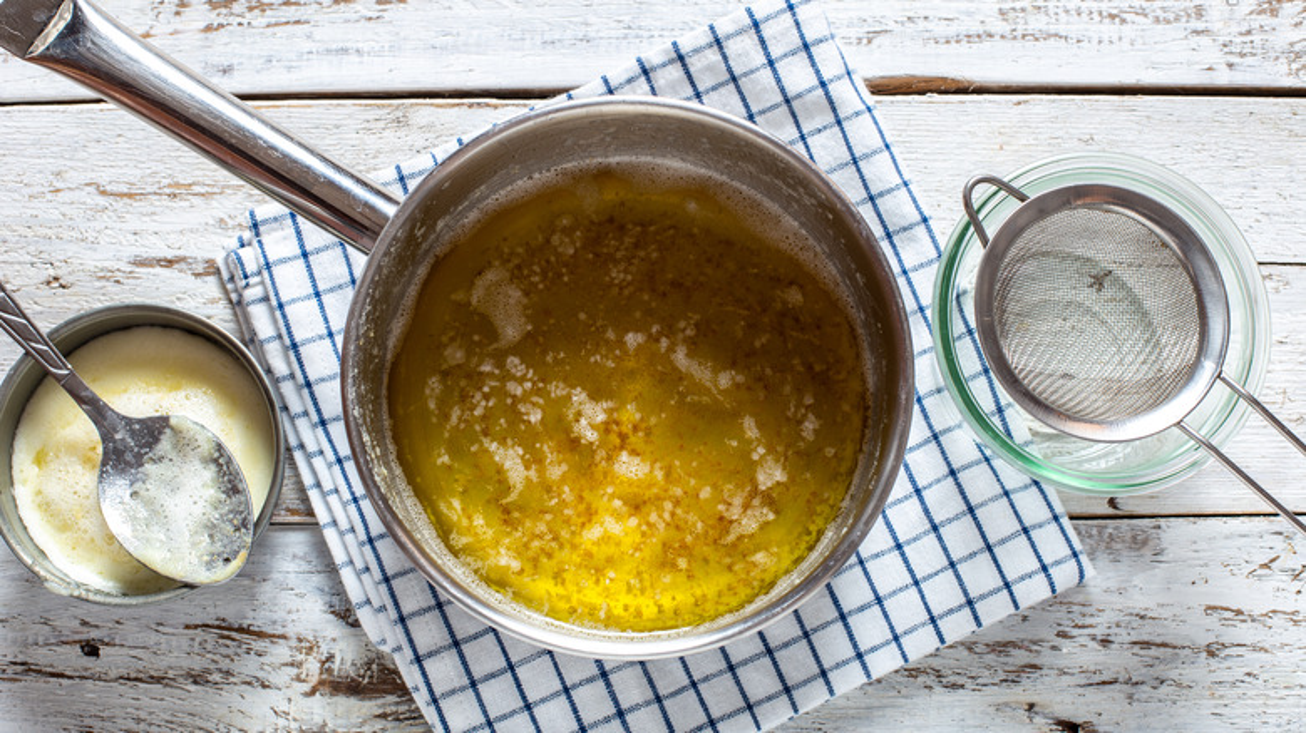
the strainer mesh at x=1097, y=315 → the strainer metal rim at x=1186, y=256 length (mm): 35
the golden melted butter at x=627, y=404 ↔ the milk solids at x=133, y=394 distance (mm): 180
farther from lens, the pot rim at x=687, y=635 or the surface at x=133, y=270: surface at x=133, y=270
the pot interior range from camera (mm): 402
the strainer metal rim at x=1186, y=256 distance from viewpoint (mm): 428
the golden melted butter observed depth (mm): 410
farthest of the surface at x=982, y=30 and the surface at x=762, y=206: surface at x=982, y=30
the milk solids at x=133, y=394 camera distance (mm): 446
